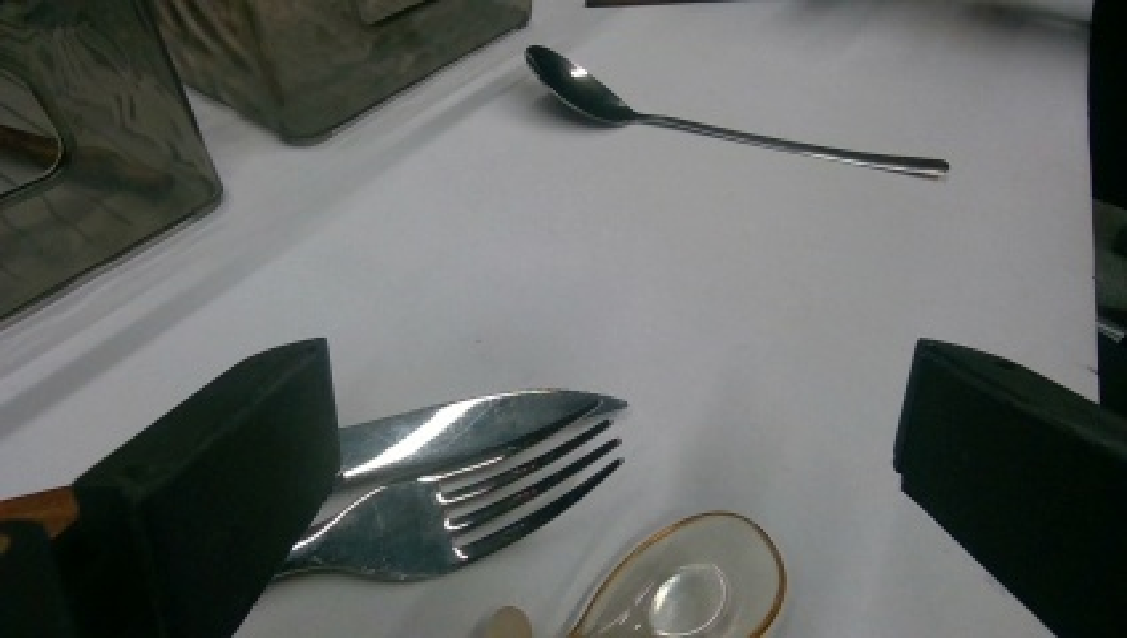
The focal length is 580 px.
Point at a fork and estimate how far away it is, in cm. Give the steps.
Pixel: (397, 538)
Edges: (438, 475), (464, 564)
Size in pixels = sqrt((464 - 438)^2 + (564 - 475)^2) = 93 px
Actual size ≈ 2.1 cm
Depth = focal length * actual size / size in pixels = 580 * 2.1 / 93 = 13.1 cm
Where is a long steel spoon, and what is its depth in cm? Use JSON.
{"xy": [586, 94], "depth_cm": 23.4}
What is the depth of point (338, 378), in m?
0.15
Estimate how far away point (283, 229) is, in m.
0.18
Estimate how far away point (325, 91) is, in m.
0.20
